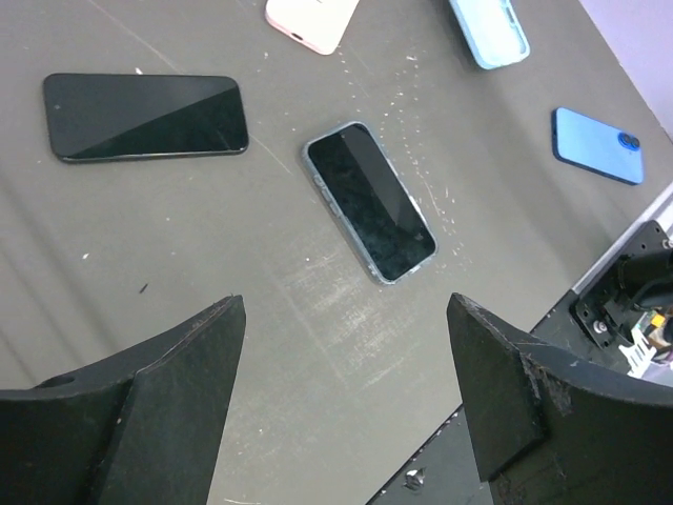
### If someone wants the gripper to back off from the flat-lying phone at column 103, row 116, which way, right or left, should they move it in the camera's view? Return JSON.
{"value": "right"}

### To centre the flat-lying phone in the shot, which way should the camera pan, right or left? Return JSON.
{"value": "left"}

